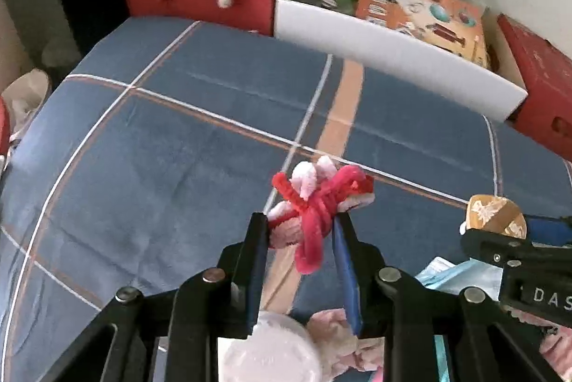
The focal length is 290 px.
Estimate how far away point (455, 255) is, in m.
0.237
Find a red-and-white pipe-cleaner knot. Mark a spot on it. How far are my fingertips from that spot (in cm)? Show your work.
Where the fingertips would meet: at (296, 223), depth ≈ 13.1 cm
Red-and-white pipe-cleaner knot: at (317, 191), depth ≈ 12.6 cm
Ahead = object depth − fingertip depth = 12.6 − 13.1 = -0.5 cm
Right of the fingertips ≈ 0.9 cm
Down from the fingertips ≈ -1.6 cm
Straight-line distance = √(ahead² + right² + down²) = √((-0.5)² + 0.9² + (-1.6)²) = 1.9 cm
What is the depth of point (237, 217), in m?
0.236
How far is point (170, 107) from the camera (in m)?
0.282
